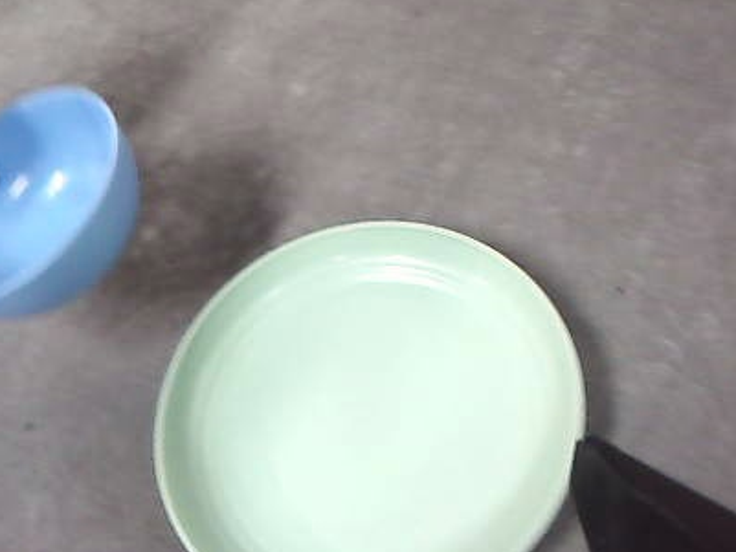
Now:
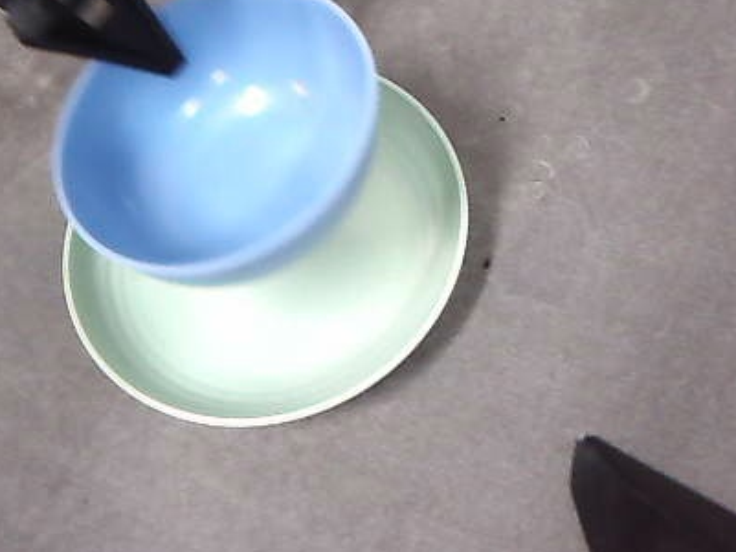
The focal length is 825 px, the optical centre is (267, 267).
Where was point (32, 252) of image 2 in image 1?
[127, 409]
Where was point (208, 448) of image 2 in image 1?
out of view
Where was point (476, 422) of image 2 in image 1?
out of view
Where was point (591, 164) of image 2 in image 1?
[722, 345]
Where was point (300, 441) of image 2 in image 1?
out of view
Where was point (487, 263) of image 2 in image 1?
hidden
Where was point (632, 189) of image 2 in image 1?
out of view
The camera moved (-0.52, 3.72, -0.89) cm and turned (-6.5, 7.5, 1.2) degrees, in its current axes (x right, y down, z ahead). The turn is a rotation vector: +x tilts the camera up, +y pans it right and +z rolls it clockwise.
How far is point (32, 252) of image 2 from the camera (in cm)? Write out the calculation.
Same point in image 1: (127, 409)
Lens distortion: small
With the camera's turn undone = (127, 409) rotated by (6.5, -7.5, -1.2) degrees = (17, 321)
Parallax in y = 321 - 252 = 69 px
Pixels from centre = 321 - 267 = 54 px
Depth = (focal length * move down - pixels from centre * move ahead) / parallax = (825 * 3.72 - 54 * (-0.89)) / 69 = (3069 - (-48.06)) / 69 = 3117.06 / 69 = 45.2 cm
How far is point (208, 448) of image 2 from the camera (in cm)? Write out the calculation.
Same point in image 1: out of view, so can't triangulate
Estimated depth: about 38.2 cm
